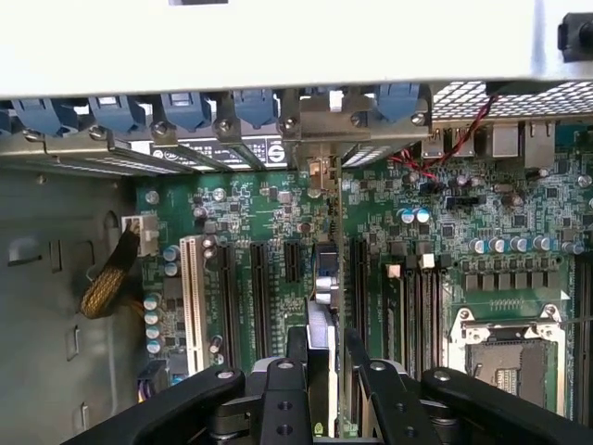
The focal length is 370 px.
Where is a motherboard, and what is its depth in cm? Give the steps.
Location: (456, 261)
Edge pixels: (143, 271), (576, 271)
Size in pixels = 576 − 143 = 433 px
Real size ≈ 27.5 cm
Distance from the camera = focal length × real size ÷ size in pixels = 370 × 27.5 ÷ 433 = 23.5 cm
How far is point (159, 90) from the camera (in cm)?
7.3
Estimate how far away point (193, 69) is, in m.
0.072
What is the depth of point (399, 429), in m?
0.073
